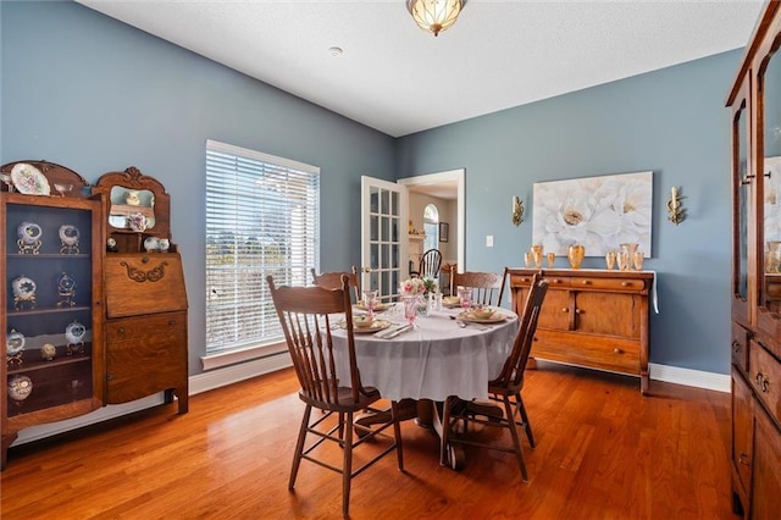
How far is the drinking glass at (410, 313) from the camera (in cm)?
199.1
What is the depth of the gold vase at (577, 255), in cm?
341.2
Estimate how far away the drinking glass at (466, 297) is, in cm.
236.8
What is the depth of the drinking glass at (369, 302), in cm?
219.7
